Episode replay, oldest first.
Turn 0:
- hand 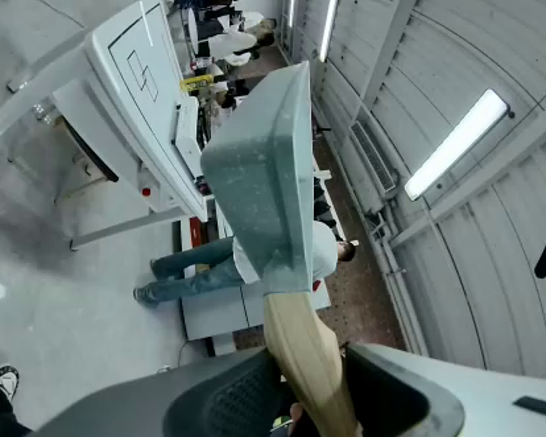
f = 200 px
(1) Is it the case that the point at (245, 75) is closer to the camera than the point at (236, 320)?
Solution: No
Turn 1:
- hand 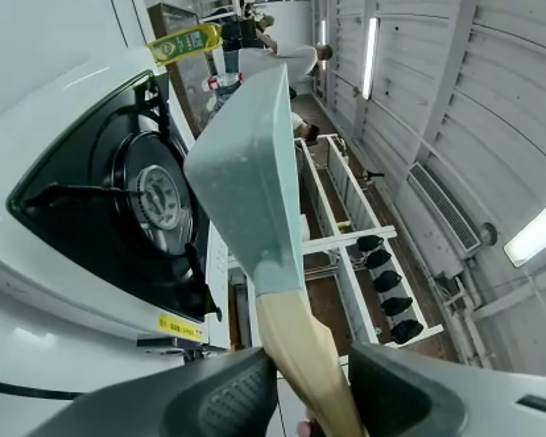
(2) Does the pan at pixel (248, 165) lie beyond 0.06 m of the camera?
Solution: Yes
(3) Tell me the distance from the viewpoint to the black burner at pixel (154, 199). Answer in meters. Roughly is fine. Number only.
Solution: 0.2
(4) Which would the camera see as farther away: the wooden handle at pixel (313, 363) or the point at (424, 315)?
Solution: point at (424, 315)
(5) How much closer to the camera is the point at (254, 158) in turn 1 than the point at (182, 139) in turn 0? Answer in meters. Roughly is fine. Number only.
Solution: 0.6
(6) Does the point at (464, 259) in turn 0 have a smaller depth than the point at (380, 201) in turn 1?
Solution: Yes
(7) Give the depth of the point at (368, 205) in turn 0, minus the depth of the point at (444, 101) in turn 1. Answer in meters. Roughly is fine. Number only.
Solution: 1.1
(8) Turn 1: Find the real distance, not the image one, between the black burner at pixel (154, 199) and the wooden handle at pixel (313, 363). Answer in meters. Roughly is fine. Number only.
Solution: 0.2
